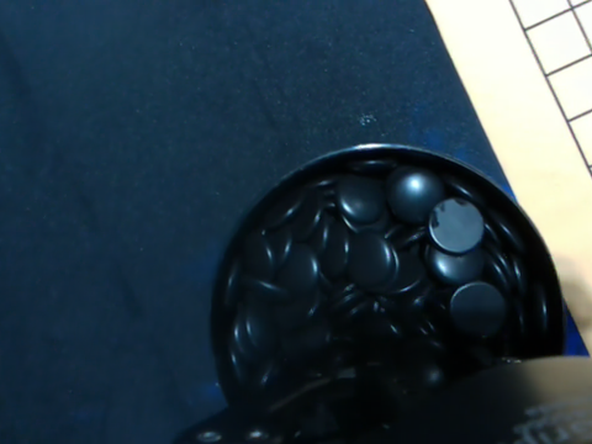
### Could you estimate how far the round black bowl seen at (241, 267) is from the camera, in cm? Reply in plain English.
The z-distance from the camera to the round black bowl seen at (241, 267) is 21.1 centimetres.

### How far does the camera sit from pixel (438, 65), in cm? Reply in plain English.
The distance between the lens and pixel (438, 65) is 25.0 centimetres.

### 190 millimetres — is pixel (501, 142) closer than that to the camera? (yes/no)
no

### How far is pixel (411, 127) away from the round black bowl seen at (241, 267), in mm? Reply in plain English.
The 3D distance between pixel (411, 127) and the round black bowl seen at (241, 267) comes to 102 millimetres.

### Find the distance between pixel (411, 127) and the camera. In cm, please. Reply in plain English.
The camera is separated from pixel (411, 127) by 25.0 centimetres.

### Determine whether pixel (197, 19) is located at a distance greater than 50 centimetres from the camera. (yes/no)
no

